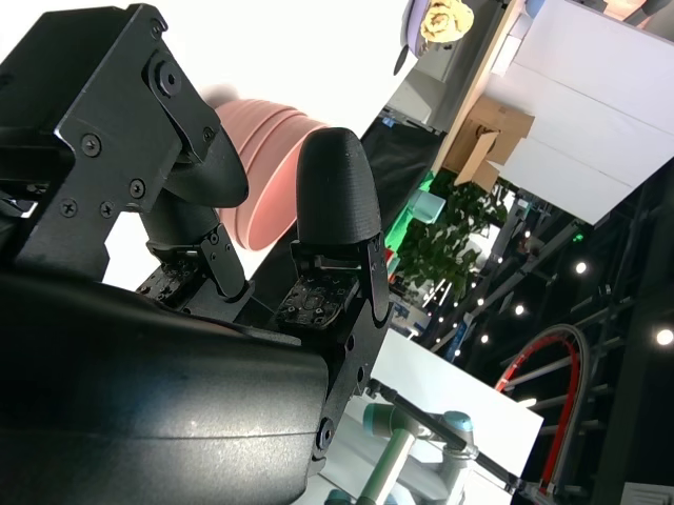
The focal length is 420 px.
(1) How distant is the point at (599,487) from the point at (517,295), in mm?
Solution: I'd say 2305mm.
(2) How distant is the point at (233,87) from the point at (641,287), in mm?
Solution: I'd say 4763mm.
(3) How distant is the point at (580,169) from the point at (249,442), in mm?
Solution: I'd say 2773mm.
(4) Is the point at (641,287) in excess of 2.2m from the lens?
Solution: yes
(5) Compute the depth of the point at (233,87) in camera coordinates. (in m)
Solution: That's 0.339m.
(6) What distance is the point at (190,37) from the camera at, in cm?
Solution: Roughly 26.5cm.
